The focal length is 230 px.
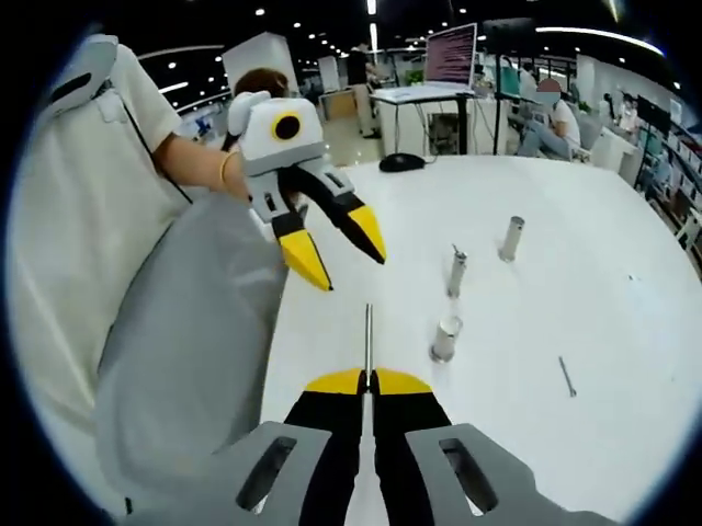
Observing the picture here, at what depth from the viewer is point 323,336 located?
0.824ft

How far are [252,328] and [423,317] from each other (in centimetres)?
23.0

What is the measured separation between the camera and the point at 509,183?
0.418 m

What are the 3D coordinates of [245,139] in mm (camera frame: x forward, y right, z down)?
(158, -99, -108)

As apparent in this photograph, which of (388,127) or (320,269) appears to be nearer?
(320,269)

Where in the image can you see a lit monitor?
(451, 57)

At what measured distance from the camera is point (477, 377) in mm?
189

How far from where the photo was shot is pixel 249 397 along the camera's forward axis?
0.259 metres

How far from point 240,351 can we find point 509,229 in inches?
15.24

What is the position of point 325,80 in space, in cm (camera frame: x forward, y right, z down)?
(397.0, -83.9, -423.8)

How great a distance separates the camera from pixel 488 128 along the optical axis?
1533mm

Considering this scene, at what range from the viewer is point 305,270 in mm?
152

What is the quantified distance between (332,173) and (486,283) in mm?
220

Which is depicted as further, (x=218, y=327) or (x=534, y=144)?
(x=534, y=144)

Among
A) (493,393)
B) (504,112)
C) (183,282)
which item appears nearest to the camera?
(493,393)

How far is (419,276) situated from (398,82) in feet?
14.015

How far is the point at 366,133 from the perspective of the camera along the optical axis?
10.674 ft

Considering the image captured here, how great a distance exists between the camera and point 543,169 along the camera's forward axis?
46.0 centimetres
